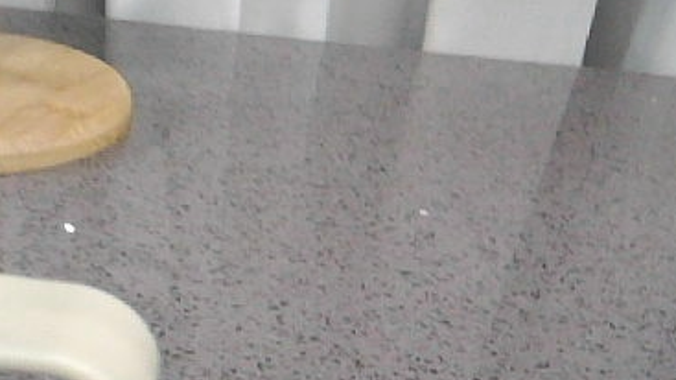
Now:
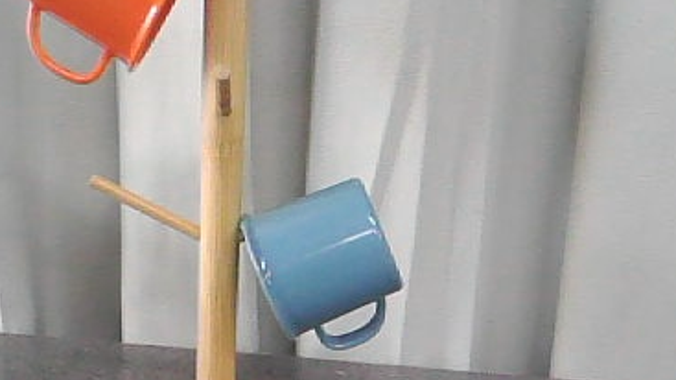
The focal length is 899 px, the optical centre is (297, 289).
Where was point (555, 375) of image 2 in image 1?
[428, 48]
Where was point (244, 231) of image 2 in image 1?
out of view
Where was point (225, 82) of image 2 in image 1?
out of view
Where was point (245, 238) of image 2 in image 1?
out of view
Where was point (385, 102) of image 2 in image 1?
out of view
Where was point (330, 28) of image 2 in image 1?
out of view
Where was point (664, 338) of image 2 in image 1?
out of view
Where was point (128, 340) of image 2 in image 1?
out of view
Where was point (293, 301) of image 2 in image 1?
out of view
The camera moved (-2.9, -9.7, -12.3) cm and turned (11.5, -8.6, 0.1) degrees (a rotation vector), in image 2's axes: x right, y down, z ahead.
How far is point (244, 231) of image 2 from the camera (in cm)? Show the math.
Same point in image 1: out of view, so can't triangulate
Estimated depth ≈ 47.3 cm
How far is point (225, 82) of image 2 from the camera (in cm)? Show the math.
Same point in image 1: out of view, so can't triangulate
Estimated depth ≈ 40.3 cm
